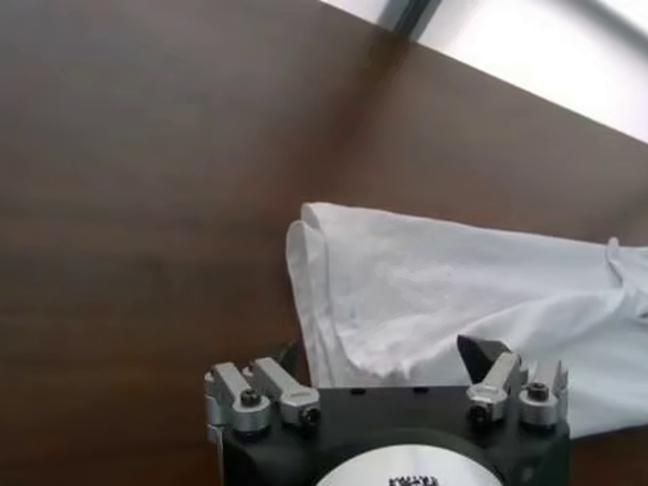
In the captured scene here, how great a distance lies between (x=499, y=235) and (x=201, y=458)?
11.99 inches

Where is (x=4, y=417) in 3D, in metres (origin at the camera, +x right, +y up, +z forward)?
(-0.124, -0.068, 0.180)

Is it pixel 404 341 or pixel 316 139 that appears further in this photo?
pixel 316 139

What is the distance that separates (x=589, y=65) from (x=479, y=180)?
2.379 ft

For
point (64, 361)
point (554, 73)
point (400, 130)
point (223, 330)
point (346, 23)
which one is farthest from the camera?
point (554, 73)

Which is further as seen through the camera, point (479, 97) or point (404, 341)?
point (479, 97)

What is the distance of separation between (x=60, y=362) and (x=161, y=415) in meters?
0.049

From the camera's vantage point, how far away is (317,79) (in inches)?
16.85

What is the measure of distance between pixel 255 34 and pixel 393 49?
0.661 ft

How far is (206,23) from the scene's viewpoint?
40.3 cm

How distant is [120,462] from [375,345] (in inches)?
5.88

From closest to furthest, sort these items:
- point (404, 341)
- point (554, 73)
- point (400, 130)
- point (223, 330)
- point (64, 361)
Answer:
1. point (64, 361)
2. point (223, 330)
3. point (404, 341)
4. point (400, 130)
5. point (554, 73)

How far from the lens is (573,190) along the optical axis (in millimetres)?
545

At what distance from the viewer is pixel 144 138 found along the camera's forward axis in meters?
0.296

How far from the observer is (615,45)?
898 mm

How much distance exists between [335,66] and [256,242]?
26.0 centimetres

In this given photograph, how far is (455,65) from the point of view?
1.998ft

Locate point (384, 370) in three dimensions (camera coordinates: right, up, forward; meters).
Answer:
(0.038, -0.079, 0.267)

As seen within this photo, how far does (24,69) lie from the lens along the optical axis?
0.287m

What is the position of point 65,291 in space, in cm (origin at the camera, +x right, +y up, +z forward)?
(-12.3, -2.3, 21.8)

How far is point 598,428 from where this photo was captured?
11.91 inches

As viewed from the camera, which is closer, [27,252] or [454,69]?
[27,252]

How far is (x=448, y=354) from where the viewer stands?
0.279m
